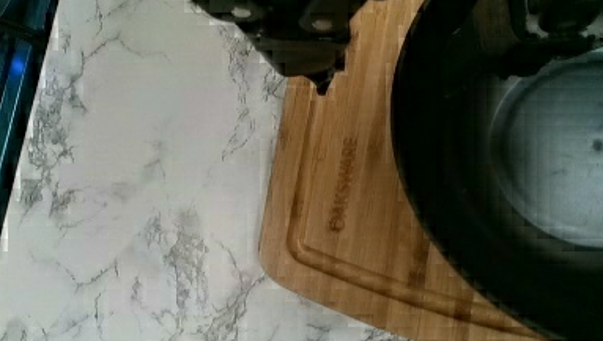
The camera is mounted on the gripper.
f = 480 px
- Estimate how far the surface at 566,153 lies from the surface at 106,148 in the physical scene.
A) 26.7 centimetres
B) 41.3 centimetres
C) 11.1 centimetres
D) 17.2 centimetres
- A
- Estimate how far the surface at 581,214 lies from the surface at 184,242 in the physical scene.
A) 20.9 centimetres
B) 5.4 centimetres
C) 10.6 centimetres
- A
- Estimate how far the surface at 219,260 lies from the surface at 539,123 in the physical scene.
A) 32.5 centimetres
B) 18.3 centimetres
C) 10.3 centimetres
D) 5.8 centimetres
- B
- Where along the depth axis is the surface at 539,123, counting from the camera?
A) 34.3 centimetres
B) 23.0 centimetres
C) 51.2 centimetres
- B
- what depth is the surface at 184,242 at
A) 16.2 centimetres
B) 29.0 centimetres
- B
